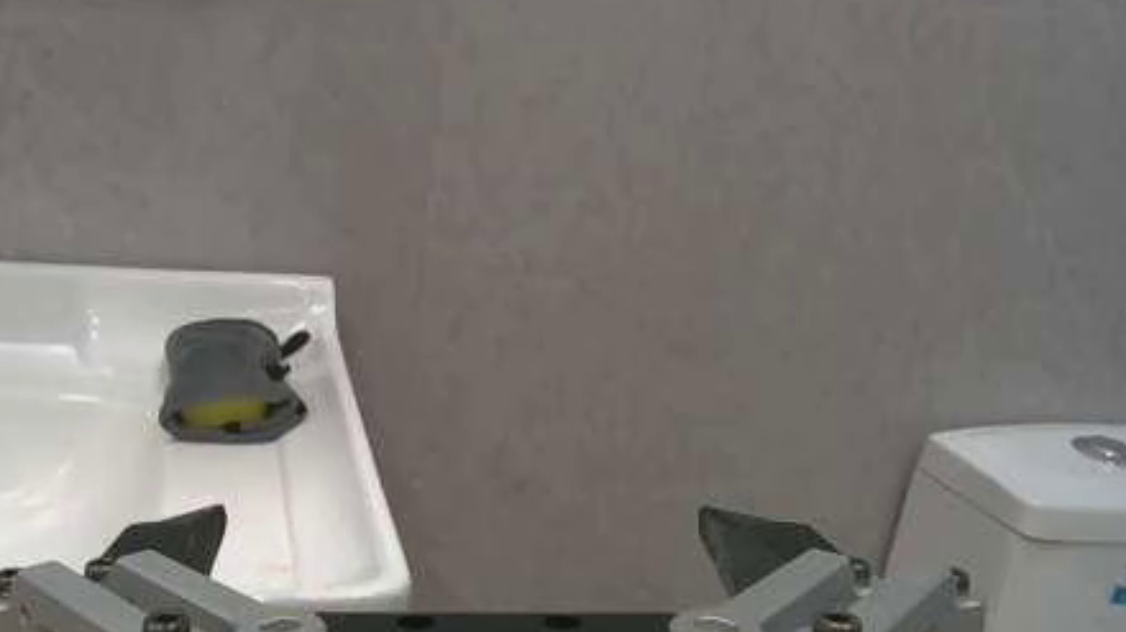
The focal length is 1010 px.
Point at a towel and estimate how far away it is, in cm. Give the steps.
Pixel: (229, 379)
Edge pixels: (166, 379), (288, 383)
Size in the image = √((288 − 166)² + (383 − 379)²) = 122 px
Actual size ≈ 9.6 cm
Depth = focal length × actual size / size in the image = 1010 × 9.6 / 122 = 79.5 cm
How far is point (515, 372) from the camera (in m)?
1.019
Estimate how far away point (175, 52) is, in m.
0.861
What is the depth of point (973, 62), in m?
1.001
